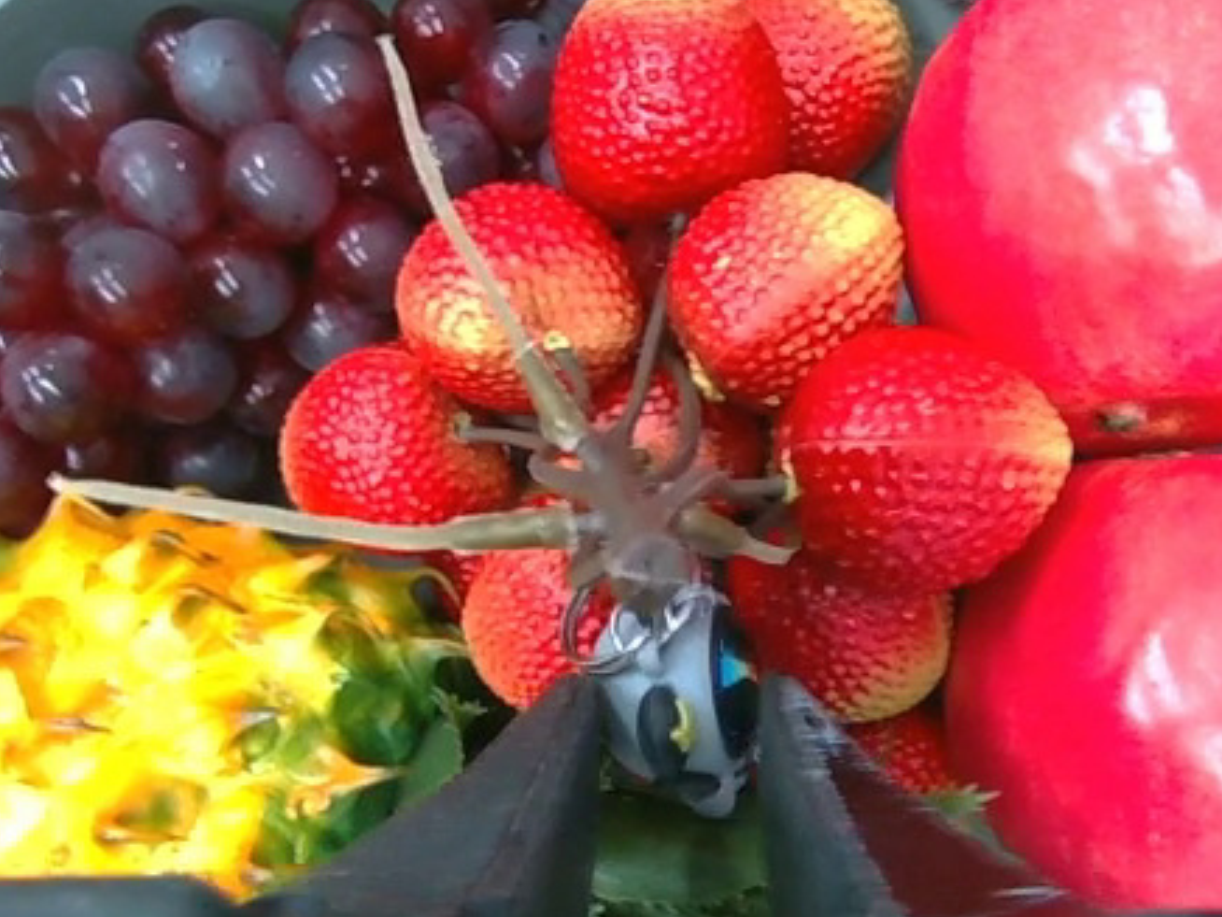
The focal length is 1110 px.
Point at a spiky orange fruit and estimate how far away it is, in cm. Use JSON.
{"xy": [788, 267], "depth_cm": 15.6}
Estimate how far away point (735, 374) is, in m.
0.160
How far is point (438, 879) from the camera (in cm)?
8.0
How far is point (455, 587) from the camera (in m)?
0.198
